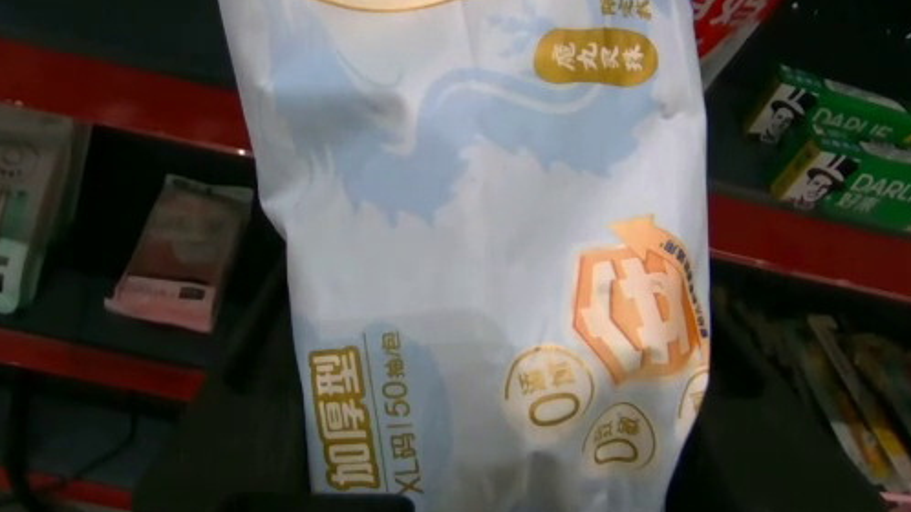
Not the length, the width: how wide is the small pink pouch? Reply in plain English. Maybe 0.11 m.
